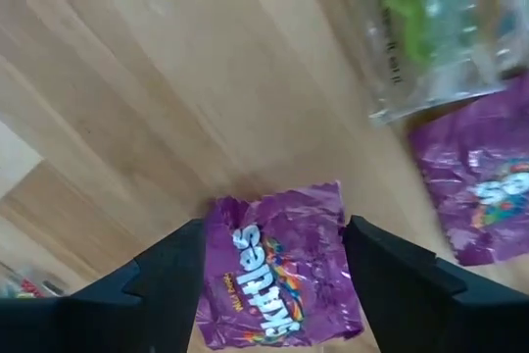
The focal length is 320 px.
Prompt: If the robot exchanged the positions of the magenta-purple candy packet at pixel (278, 300) and the purple packet at pixel (485, 148), would the purple packet at pixel (485, 148) appear on the right or left of the magenta-purple candy packet at pixel (278, 300)?
Response: Left

Prompt: To make the purple packet at pixel (485, 148) bump the magenta-purple candy packet at pixel (278, 300) by a sideways shove, should the shove go rightward or leftward, as the camera sees it?
Response: Leftward

Prompt: Reading the image line by line, starting at the top like a page of text, which of the magenta-purple candy packet at pixel (278, 300) or the purple packet at pixel (485, 148) comes later?
Response: The magenta-purple candy packet

